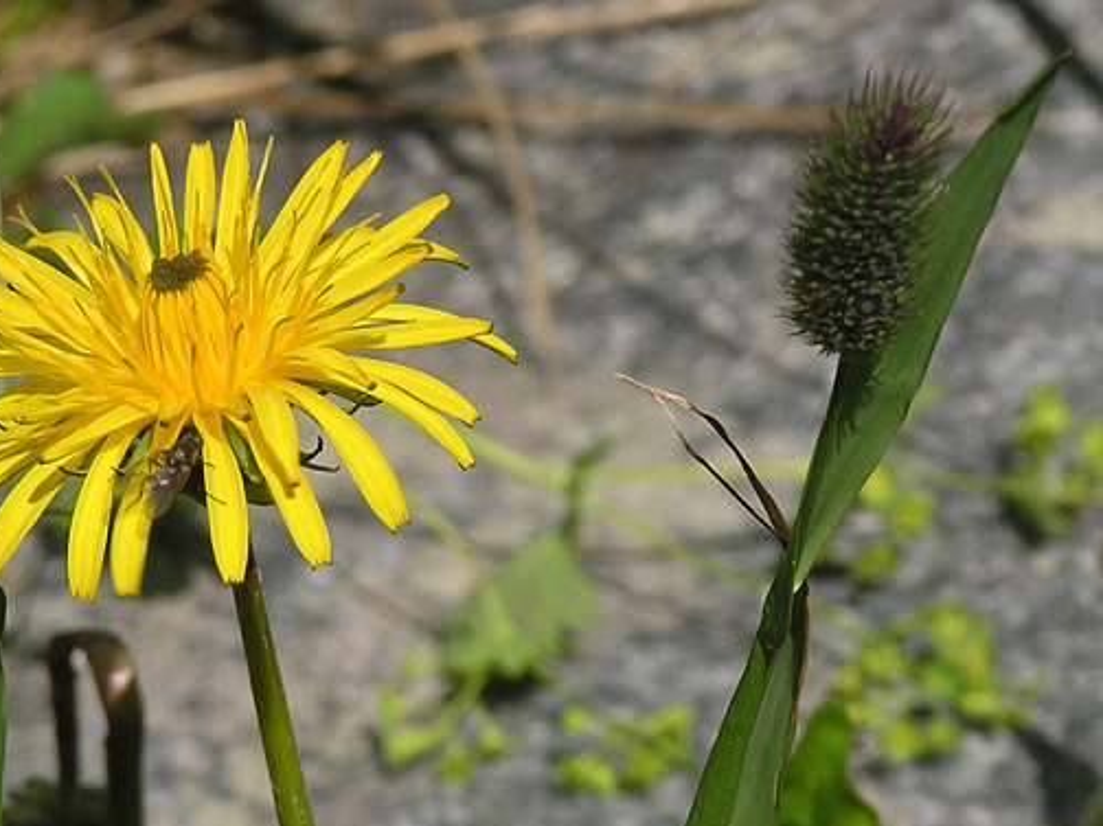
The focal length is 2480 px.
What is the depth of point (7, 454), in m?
0.177
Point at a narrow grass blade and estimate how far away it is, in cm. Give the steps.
Location: (913, 342)
Edge pixels: (794, 583), (1058, 62)
Size in the image = sqrt((1058 - 794)^2 + (583 - 62)^2) = 584 px
Physical size ≈ 3.8 cm
Distance from the camera = focal length * physical size / size in the image = 2480 * 3.8 / 584 = 16.1 cm
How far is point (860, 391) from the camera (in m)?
0.161
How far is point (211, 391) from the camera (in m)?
0.175
